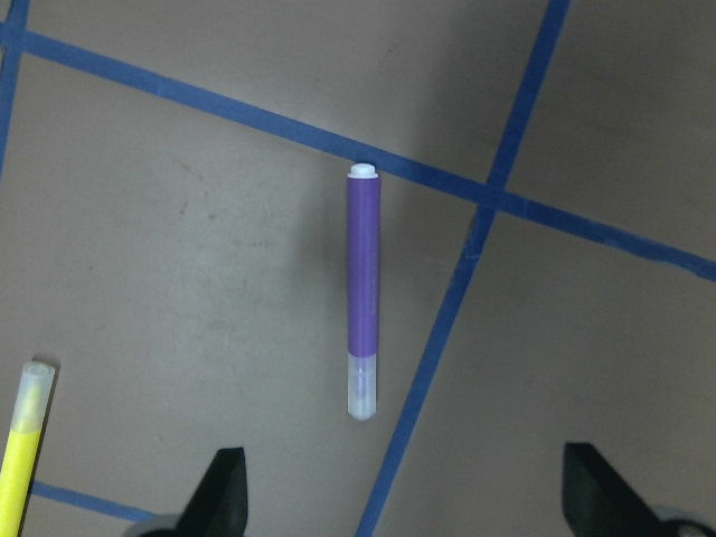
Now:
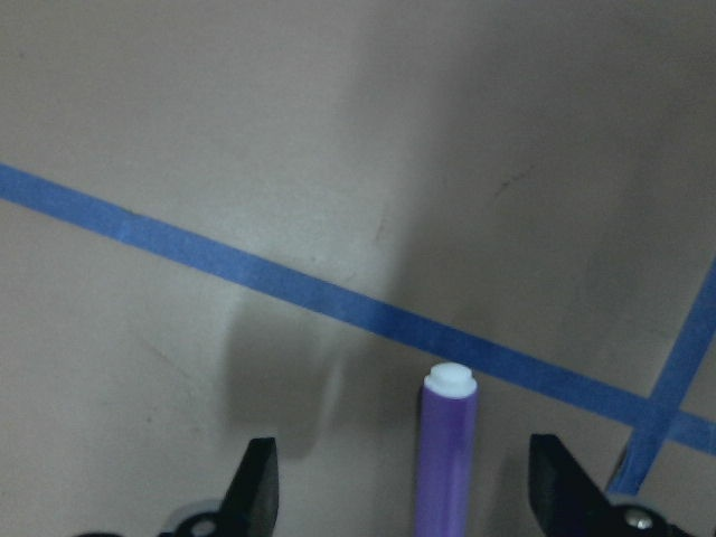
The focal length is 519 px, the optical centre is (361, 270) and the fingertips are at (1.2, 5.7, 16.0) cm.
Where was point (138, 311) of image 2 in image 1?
[171, 141]
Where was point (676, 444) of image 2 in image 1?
[503, 213]
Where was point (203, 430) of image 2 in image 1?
[216, 215]
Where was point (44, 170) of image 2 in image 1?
[109, 51]
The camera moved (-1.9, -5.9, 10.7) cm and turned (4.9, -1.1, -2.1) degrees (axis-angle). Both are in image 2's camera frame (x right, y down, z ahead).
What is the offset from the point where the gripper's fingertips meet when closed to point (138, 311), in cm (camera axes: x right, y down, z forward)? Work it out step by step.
In image 1: (171, 141)
Lens distortion: small
Corrected for the turn = (171, 141) rotated by (-4.9, 1.1, 2.1) degrees = (189, 181)
Shift in y = 181 - 311 = -130 px
Pixels from centre = 181 - 270 = -89 px
Depth = (focal length * move down - pixels from centre * move ahead) / shift = (519 * (-5.9) - (-89) * 10.7) / (-130) = (-3062.1 - (-952.3)) / (-130) = -2109.8 / (-130) = 16.2 cm
Right of the camera = (x - centre x) * depth / focal length = (138 - 361) * 16.2 / 519 = -7.0 cm
Down from the camera = (y - centre y) * depth / focal length = (311 - 270) * 16.2 / 519 = 1.3 cm
Offset = (right, down, depth) - fingertips = (-7.0, 1.3, 16.2) - (1.2, 5.7, 16.0) = (-8.2, -4.4, 0.2) cm
Between the fingers? no
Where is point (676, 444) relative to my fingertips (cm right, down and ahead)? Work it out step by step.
In image 1: (503, 213)
Lens distortion: small
Corrected for the turn = (503, 213) rotated by (-4.9, 1.1, 2.1) degrees = (514, 263)
Shift in y = 263 - 444 = -181 px
Pixels from centre = 263 - 270 = -7 px
Depth = (focal length * move down - pixels from centre * move ahead) / shift = (519 * (-5.9) - (-7) * 10.7) / (-181) = (-3062.1 - (-74.9)) / (-181) = -2987.2 / (-181) = 16.5 cm
Right of the camera = (x - centre x) * depth / focal length = (676 - 361) * 16.5 / 519 = 10.0 cm
Down from the camera = (y - centre y) * depth / focal length = (444 - 270) * 16.5 / 519 = 5.5 cm
Offset = (right, down, depth) - fingertips = (10.0, 5.5, 16.5) - (1.2, 5.7, 16.0) = (8.8, -0.2, 0.5) cm
Between the fingers? no
